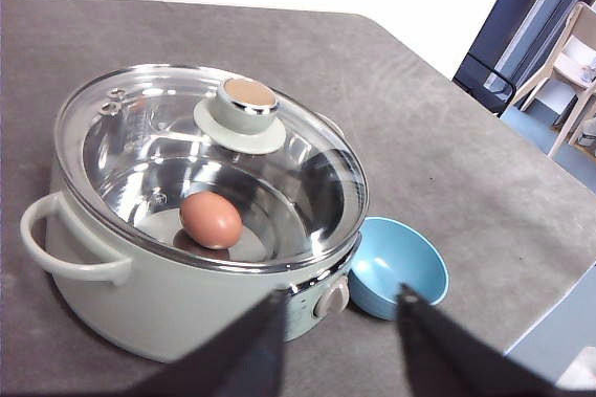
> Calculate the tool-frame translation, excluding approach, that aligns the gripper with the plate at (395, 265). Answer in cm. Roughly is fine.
6 cm to the right, then 18 cm down.
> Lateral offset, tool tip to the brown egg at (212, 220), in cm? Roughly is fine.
11 cm to the left.
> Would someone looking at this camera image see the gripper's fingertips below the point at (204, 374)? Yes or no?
No.
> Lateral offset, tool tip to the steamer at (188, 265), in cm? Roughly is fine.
9 cm to the left.
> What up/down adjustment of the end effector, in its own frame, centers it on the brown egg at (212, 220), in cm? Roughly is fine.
8 cm down.
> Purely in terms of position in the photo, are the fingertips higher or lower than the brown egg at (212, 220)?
Lower.
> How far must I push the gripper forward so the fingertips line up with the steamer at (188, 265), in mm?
Approximately 140 mm.
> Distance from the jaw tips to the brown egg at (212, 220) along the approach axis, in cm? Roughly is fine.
Approximately 24 cm.
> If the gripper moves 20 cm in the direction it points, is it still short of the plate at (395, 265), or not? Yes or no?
Yes.
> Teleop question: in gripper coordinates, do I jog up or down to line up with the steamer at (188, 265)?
Down.
